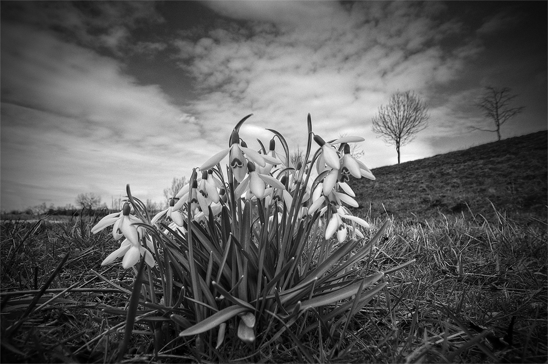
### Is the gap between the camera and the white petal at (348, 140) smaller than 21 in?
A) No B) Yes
B

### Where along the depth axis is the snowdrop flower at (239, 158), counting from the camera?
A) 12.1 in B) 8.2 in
B

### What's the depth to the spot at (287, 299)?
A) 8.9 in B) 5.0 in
A

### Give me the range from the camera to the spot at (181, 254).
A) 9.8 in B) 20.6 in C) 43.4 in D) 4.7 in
A

